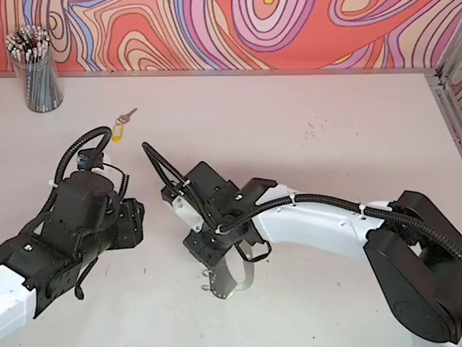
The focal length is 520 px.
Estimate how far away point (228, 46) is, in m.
1.23
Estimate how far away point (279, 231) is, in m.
0.65
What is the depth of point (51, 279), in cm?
57.6
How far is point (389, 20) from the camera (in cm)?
118.0
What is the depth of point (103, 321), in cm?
87.1
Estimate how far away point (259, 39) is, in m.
1.22
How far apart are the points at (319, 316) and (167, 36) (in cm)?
68.0
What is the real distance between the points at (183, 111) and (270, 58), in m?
0.27
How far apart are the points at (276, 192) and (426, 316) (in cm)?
22.5
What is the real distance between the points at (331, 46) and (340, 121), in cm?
19.3
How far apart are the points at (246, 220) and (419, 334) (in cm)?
22.6
